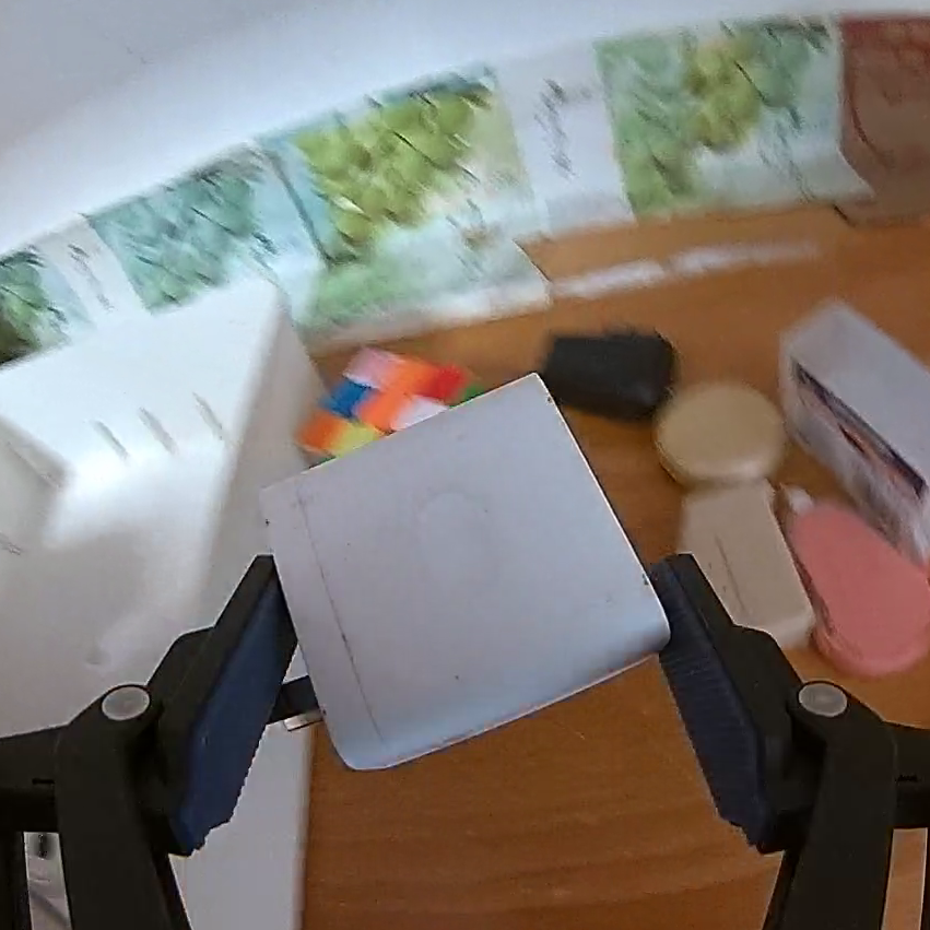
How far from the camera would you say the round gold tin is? ~26.5 centimetres.
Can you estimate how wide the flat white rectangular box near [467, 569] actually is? ~5.5 centimetres.
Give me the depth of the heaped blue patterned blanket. Not in view.
